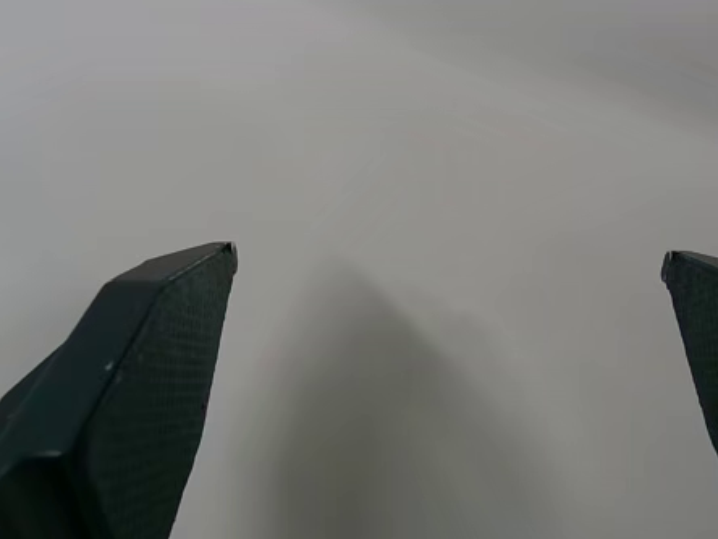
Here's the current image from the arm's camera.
**Question:** Give the depth of point 416,348 relative to the camera.
(a) 0.255 m (b) 0.127 m
**Answer:** (b)

**Question:** Range to point 490,526?
(a) 0.104 m (b) 0.169 m (c) 0.275 m (d) 0.447 m
**Answer:** (a)

**Question:** So which is further, point 523,416 or point 692,267?
(a) point 523,416 (b) point 692,267
**Answer:** (a)

**Question:** Point 511,420 and point 692,267: distance?
(a) 0.043 m (b) 0.082 m (c) 0.155 m (d) 0.023 m
**Answer:** (a)

